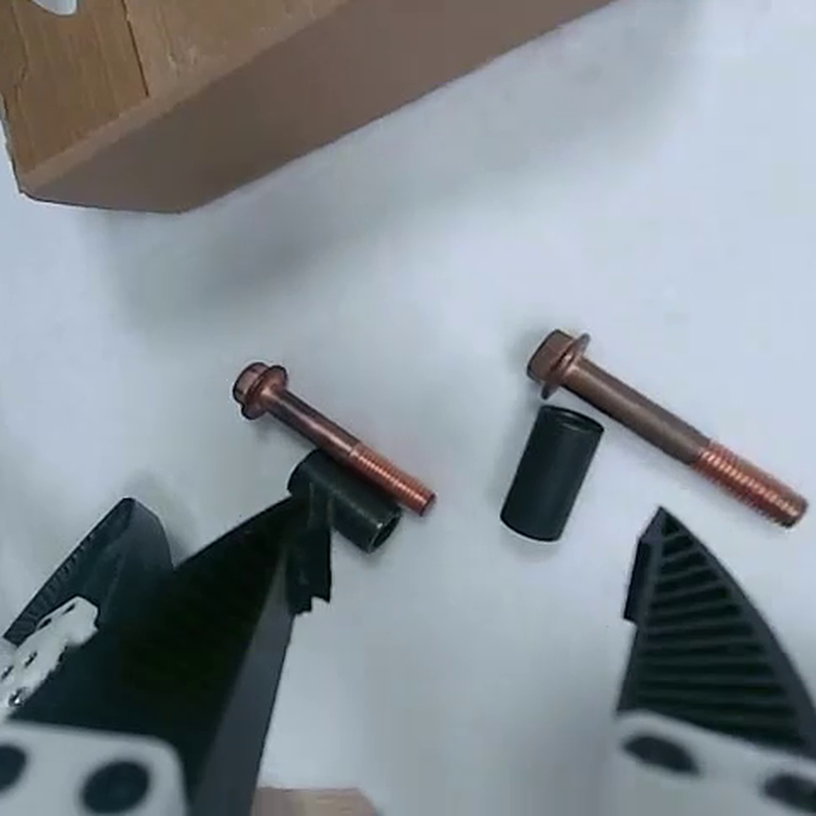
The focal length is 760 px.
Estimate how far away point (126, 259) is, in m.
0.278
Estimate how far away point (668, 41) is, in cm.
18.8
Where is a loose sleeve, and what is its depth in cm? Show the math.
Location: (551, 475)
Edge pixels: (527, 538), (574, 412)
Apparent span = sqrt((574 - 527)**2 + (538 - 412)**2) = 134 px
True span ~ 3.6 cm
Depth = focal length * true span / apparent span = 760 * 3.6 / 134 = 20.4 cm
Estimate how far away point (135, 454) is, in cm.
28.6
